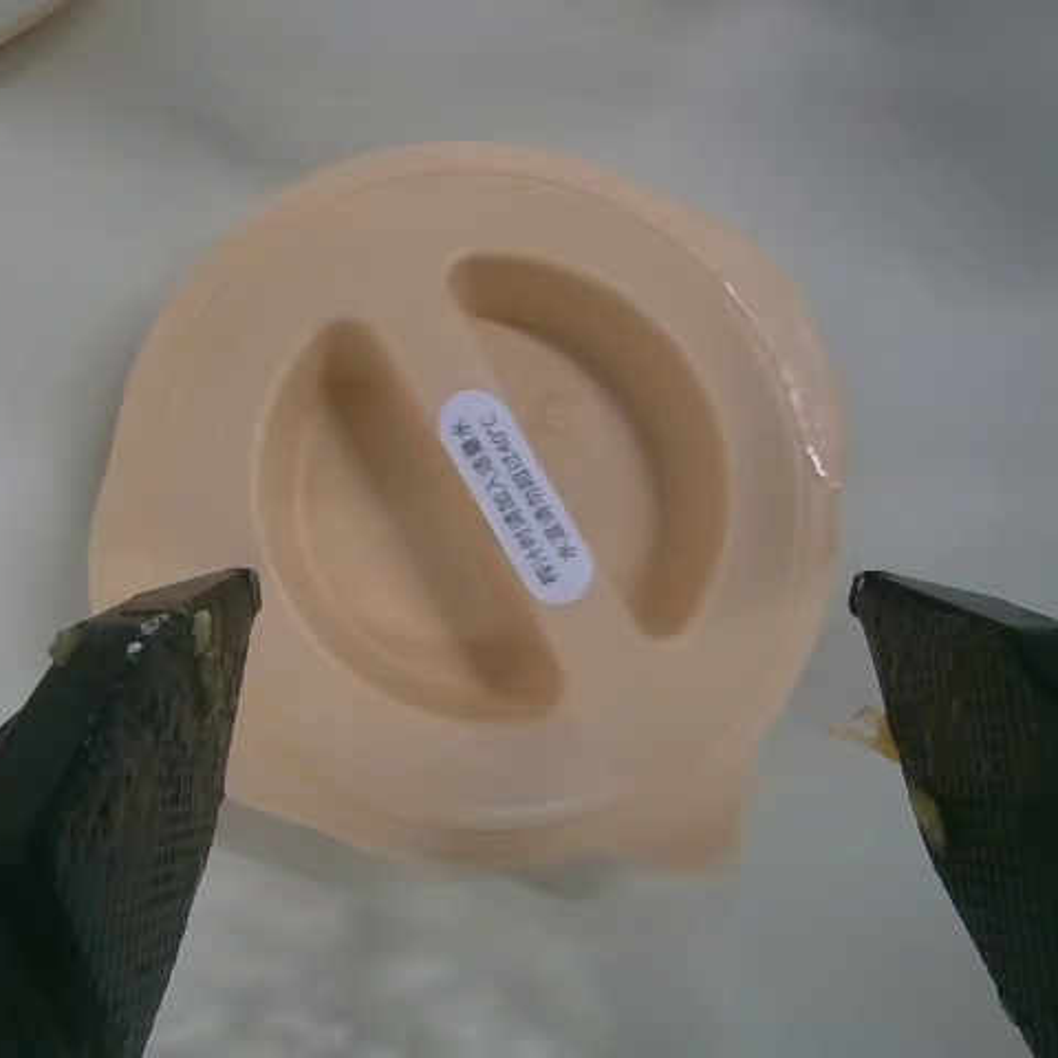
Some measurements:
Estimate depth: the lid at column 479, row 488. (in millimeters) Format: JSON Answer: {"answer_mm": 140}
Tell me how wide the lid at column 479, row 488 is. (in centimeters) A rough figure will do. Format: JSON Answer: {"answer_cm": 12}
